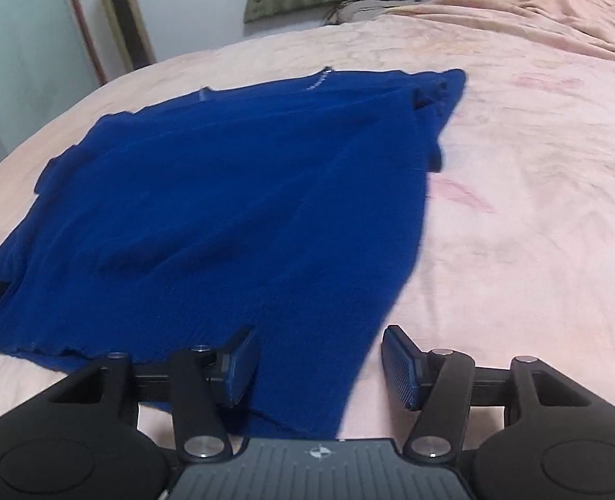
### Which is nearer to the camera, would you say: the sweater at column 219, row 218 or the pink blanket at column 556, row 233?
the pink blanket

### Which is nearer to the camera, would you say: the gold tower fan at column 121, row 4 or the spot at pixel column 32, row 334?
the spot at pixel column 32, row 334

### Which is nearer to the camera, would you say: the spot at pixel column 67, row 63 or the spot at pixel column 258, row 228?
the spot at pixel column 258, row 228

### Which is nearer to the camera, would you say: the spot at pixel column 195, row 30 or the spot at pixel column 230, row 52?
the spot at pixel column 230, row 52

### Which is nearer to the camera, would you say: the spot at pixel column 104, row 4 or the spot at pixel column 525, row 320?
the spot at pixel column 525, row 320

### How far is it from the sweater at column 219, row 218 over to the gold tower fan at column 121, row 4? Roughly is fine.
1434 mm

